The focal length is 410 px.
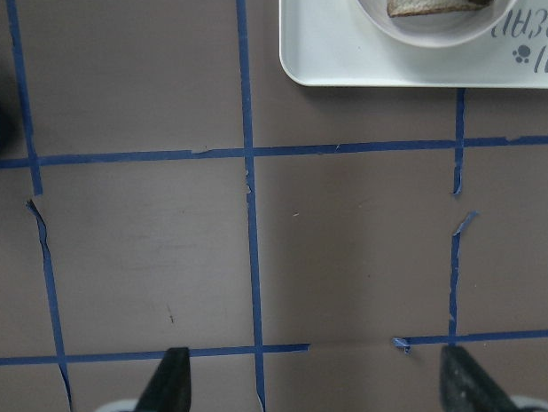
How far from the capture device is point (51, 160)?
47.0 centimetres

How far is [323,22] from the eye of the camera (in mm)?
448

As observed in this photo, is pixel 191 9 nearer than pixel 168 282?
Yes

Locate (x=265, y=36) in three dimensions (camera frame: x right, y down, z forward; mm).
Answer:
(-9, -185, 451)

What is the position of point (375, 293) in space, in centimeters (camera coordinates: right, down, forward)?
(12.4, 10.6, 49.7)

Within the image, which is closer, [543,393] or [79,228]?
[79,228]

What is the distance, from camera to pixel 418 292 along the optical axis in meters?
0.495

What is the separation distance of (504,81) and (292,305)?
0.358 metres

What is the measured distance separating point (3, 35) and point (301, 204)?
377 mm

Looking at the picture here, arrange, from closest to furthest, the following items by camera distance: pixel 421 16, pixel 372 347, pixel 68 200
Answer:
1. pixel 421 16
2. pixel 68 200
3. pixel 372 347

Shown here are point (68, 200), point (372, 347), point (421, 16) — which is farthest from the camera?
point (372, 347)

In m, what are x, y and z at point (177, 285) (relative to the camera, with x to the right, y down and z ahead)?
(-0.116, 0.096, 0.496)

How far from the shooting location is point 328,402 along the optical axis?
0.522m

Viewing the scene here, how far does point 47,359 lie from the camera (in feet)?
1.671

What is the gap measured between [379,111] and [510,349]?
0.341 metres

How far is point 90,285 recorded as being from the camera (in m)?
0.495

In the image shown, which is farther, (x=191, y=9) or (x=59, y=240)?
(x=59, y=240)

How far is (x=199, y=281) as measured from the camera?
0.495 m

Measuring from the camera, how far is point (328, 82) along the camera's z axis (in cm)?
45.8

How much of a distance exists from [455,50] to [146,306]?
465 mm

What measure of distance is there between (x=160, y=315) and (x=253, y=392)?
15.4cm

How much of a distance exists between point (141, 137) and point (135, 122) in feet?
0.055

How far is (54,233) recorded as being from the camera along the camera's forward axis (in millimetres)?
484
